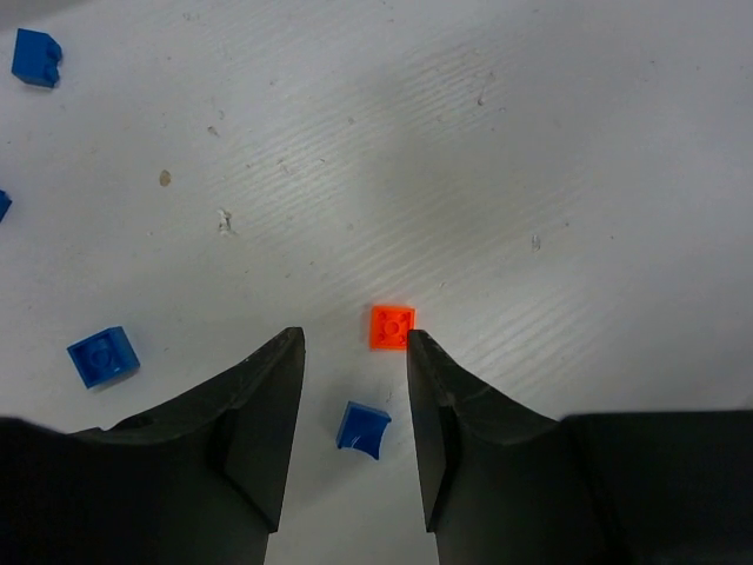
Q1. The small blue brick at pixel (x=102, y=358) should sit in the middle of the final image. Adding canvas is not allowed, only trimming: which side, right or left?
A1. right

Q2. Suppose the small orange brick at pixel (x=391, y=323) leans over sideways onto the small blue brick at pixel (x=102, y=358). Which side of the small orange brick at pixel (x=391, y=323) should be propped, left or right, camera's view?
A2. left

